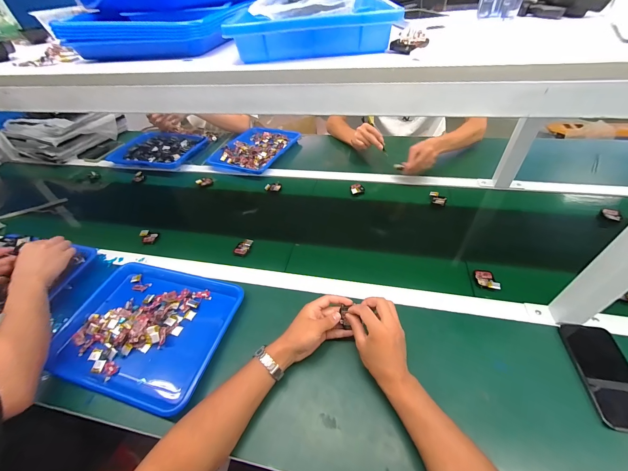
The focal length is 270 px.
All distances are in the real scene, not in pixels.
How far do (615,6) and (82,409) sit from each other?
105.8cm

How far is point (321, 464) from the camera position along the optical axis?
393 mm

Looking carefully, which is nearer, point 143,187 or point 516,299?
point 516,299

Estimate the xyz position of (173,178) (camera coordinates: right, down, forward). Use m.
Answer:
(-0.522, -0.211, 1.010)

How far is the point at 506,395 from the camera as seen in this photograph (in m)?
0.422

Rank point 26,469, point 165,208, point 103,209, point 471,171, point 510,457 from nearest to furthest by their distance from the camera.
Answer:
point 510,457 → point 26,469 → point 471,171 → point 103,209 → point 165,208

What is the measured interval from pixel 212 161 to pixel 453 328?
35.93 inches

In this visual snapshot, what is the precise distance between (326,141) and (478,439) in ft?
3.215

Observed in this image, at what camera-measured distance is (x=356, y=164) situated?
979 mm

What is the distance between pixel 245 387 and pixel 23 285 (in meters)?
0.480

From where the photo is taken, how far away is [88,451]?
60.7 cm

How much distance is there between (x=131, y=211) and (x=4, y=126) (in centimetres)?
57.0

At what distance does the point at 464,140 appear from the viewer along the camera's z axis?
875 millimetres

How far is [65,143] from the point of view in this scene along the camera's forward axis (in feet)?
3.435

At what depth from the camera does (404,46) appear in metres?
0.333

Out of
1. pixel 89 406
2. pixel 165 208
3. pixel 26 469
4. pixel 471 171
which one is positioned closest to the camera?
pixel 89 406

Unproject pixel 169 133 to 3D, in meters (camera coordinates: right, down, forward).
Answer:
(-0.601, -0.426, 1.131)

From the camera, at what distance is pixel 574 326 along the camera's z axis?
1.627 feet

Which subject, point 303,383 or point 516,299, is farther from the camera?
point 516,299

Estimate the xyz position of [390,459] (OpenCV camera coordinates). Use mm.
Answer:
(108, 316, 382)

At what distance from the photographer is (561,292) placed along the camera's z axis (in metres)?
0.482

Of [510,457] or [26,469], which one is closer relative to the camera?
[510,457]

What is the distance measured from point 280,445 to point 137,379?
0.280 metres
